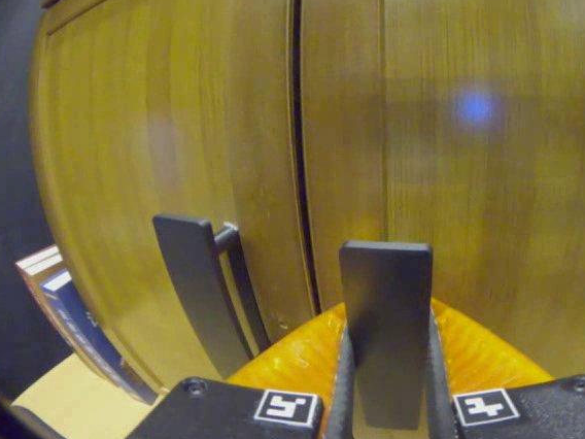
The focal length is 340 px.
sensor-to-spot at (188, 85) distance (m): 0.145
closer one (the spot at (481, 376), the spot at (433, 299)): spot at (481, 376)
the spot at (418, 229) z distance from camera (m): 0.127
distance camera to the spot at (368, 147) (m): 0.121
farthest of the spot at (205, 381) and the spot at (202, 122): spot at (202, 122)
spatial distance the spot at (205, 381) to the spot at (202, 122) (m): 0.124
